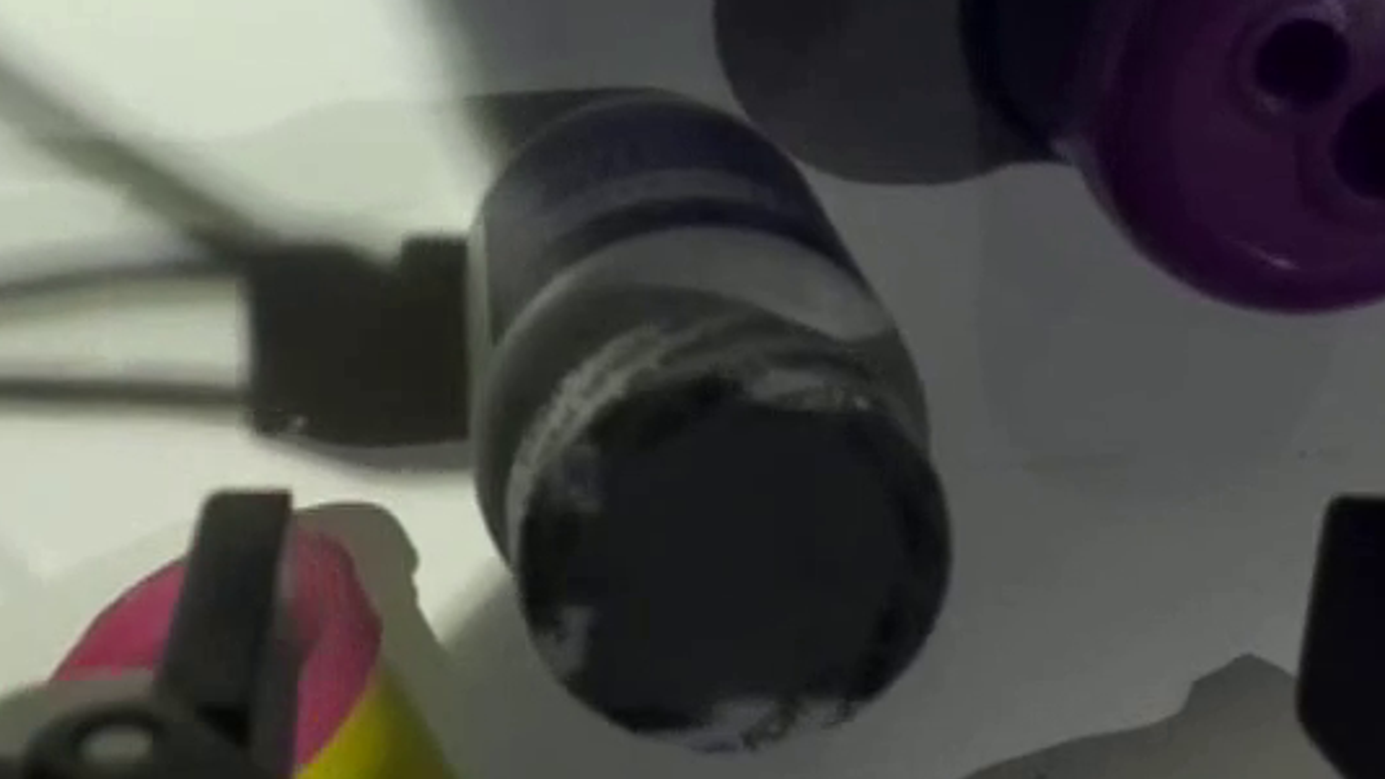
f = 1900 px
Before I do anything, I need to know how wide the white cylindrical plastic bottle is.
Roughly 0.044 metres
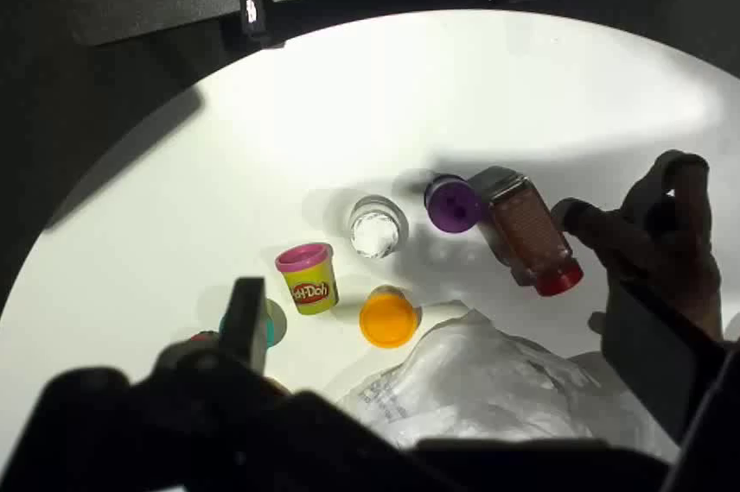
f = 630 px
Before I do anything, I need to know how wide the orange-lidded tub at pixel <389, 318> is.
Roughly 0.052 metres
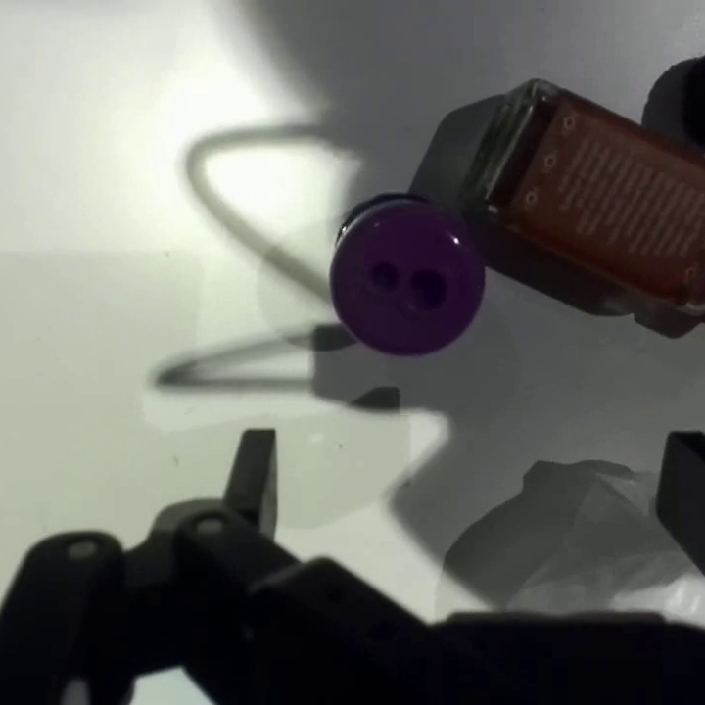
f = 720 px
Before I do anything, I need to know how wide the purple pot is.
Roughly 0.045 metres
